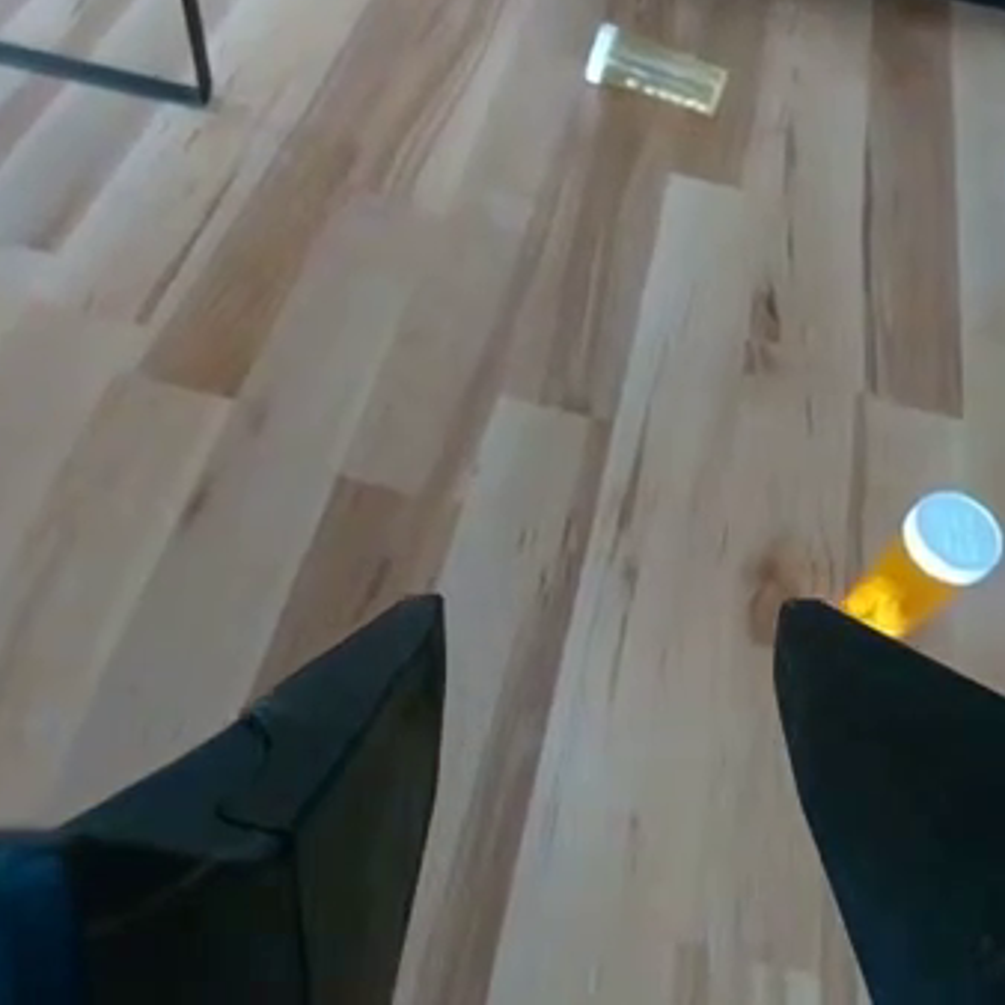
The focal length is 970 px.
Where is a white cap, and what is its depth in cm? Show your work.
Position in the image: (955, 539)
Edges: (918, 502), (988, 571)
Apparent span = sqrt((988 - 918)^2 + (571 - 502)^2) = 98 px
True span: about 2.6 cm
Distance = focal length * true span / apparent span = 970 * 2.6 / 98 = 25.7 cm
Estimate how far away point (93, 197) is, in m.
0.38
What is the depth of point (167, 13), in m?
0.45
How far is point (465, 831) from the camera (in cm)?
27.3
